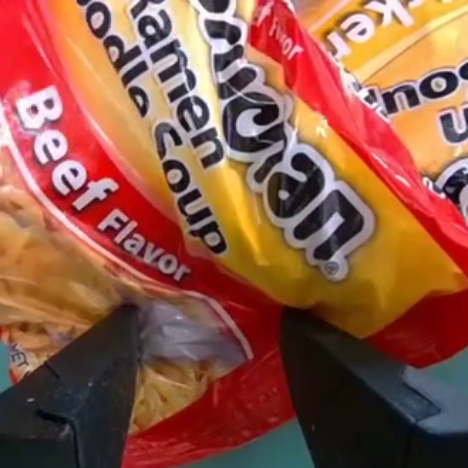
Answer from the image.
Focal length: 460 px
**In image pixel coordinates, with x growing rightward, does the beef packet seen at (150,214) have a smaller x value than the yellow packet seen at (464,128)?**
yes

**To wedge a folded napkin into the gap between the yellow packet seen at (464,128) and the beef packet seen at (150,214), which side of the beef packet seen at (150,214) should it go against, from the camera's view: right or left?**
right

